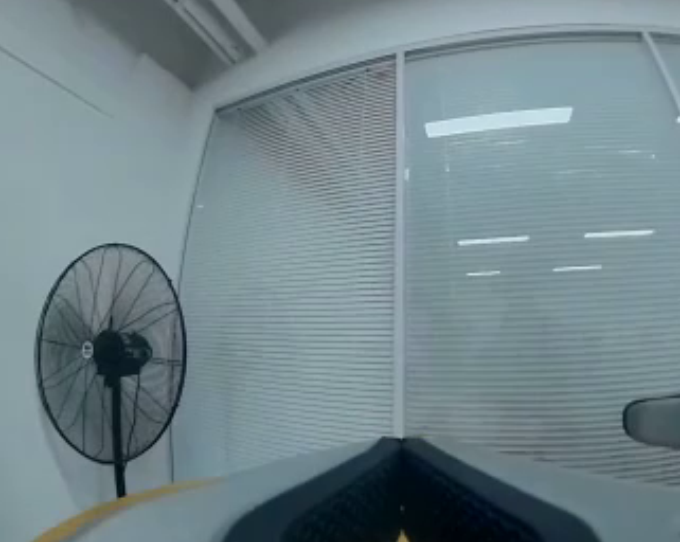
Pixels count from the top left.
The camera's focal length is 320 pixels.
Relative to the camera, is point 234,77 farther off than point 128,293? (yes/no)
Answer: yes
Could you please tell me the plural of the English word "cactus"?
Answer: Cacti or cactuses
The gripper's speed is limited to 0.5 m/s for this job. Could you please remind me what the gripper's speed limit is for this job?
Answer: The gripper's speed limit is 0.5 m/s.
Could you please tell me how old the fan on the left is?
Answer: I'm sorry, but I can't tell the fan's age from this photo.
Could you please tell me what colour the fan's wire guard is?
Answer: Black
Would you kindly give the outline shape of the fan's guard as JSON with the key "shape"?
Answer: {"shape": "round"}
The standing fan at 109,350 is less than 500 millimetres from camera, true? (yes/no)
Answer: no
closer one? point 126,89 / point 625,100
Reply in plain English.
Answer: Of point 126,89 and point 625,100, nearest the camera position is point 625,100.
